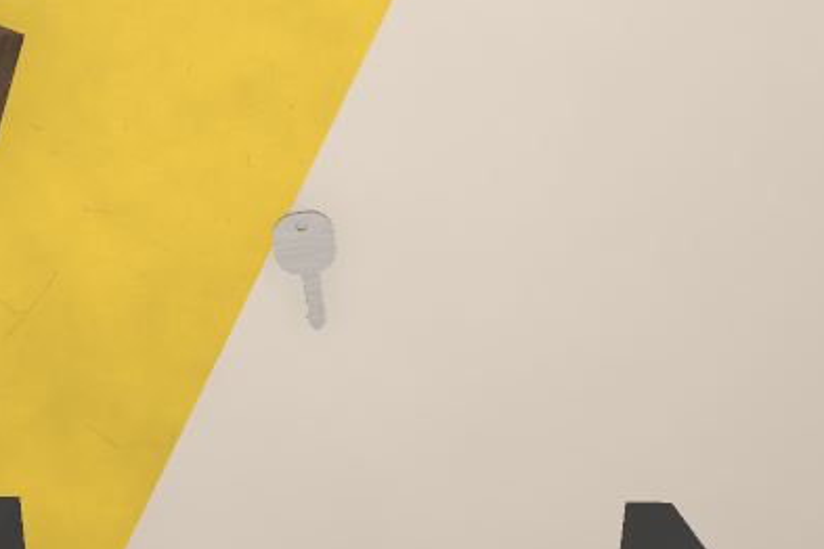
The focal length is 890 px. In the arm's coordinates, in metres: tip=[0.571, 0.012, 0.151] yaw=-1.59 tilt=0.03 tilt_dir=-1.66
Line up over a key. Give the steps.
Key: pixel (307, 254)
Spot straight below the gripper: (306, 227)
Error right in the image ≈ 0.000 m
Error up in the image ≈ -0.010 m
Image right, in the arm's axes = (cos(yaw), sin(yaw)) = (cos(-1.59), sin(-1.59)) = (-0.019, -1.000)
Image up, in the arm's axes = (-sin(yaw), cos(yaw)) = (1.000, -0.019)
Move = error right × image right + error up × image up = 0.000 × (-0.019, -1.000) + (-0.010) × (1.000, -0.019) = (-0.010, 0.000) m
New position = tip + move = (0.571, 0.012) + (-0.010, 0.000) = (0.561, 0.012) m
Length of the move = √((-0.010)² + 0.000²) = 0.010 m
Lined up before the move (within 0.02 m)? 0.010 < 0.02, so yes
